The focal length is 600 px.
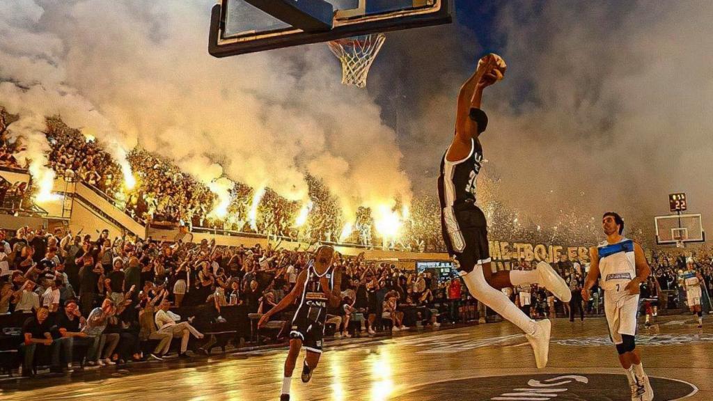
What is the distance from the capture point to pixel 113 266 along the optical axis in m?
11.4

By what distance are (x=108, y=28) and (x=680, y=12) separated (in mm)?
23976

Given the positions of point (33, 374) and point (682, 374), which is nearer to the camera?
point (682, 374)

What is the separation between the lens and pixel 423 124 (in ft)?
93.6

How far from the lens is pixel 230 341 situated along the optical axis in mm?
12836

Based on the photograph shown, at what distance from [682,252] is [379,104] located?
16.7 meters

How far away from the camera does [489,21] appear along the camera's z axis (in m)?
29.3

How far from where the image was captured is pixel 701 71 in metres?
26.7

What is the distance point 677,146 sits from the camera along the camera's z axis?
27.4m

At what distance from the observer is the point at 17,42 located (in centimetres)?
1522

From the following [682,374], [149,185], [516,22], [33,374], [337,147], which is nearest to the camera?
[682,374]

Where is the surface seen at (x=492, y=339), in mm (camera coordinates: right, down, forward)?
(2849, 2908, 12484)

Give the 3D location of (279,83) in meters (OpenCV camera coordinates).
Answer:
(-2.95, -4.47, 22.86)

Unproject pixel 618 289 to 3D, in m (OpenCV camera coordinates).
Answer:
(2.28, 0.77, 5.19)

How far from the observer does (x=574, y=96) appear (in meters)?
29.2

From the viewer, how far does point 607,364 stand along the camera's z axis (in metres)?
7.45

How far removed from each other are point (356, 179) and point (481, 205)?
25.5ft

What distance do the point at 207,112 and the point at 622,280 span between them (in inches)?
668

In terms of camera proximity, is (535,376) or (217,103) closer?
(535,376)

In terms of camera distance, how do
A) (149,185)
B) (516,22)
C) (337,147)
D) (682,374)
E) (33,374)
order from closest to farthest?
(682,374), (33,374), (149,185), (337,147), (516,22)

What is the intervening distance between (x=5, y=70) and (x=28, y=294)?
7.87 meters

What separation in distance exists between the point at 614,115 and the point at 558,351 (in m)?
22.3

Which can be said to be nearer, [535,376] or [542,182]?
[535,376]
